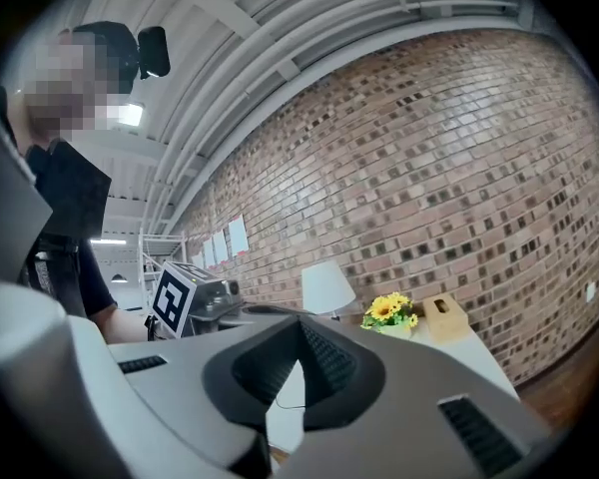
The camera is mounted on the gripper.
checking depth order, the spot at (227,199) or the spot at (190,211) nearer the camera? spot at (227,199)
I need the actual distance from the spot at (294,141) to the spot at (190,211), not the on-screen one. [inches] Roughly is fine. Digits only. 70
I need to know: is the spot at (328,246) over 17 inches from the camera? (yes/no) yes
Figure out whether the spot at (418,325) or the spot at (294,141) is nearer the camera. spot at (418,325)
